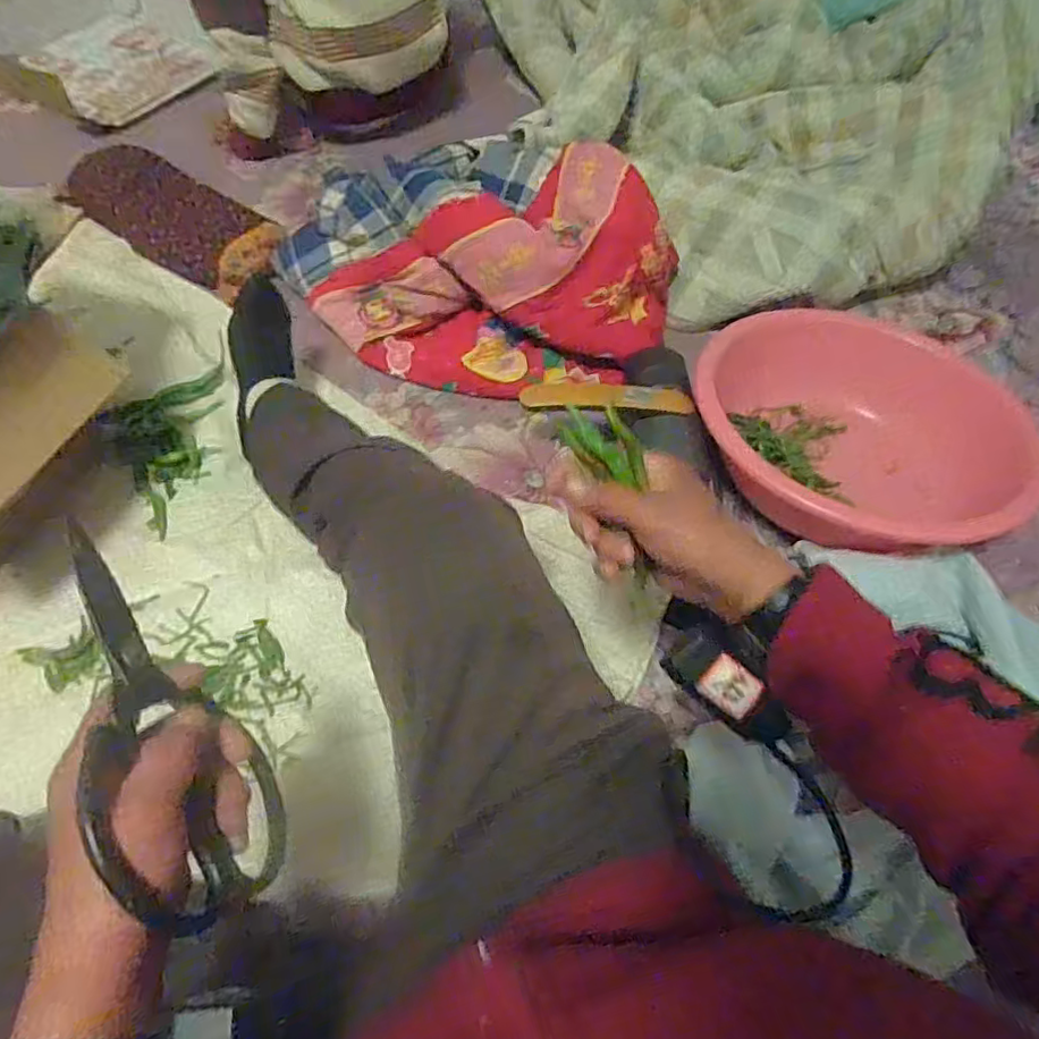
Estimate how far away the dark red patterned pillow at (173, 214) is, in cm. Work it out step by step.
Edge pixels: (78, 163), (269, 272)
Physical span ≈ 28.9 cm
Apparent span = √((269 − 78)² + (272 − 163)²) = 220 px
Focal length ≈ 680 px
Distance = focal length × physical span ÷ apparent span = 680 × 28.9 ÷ 220 = 89.3 cm
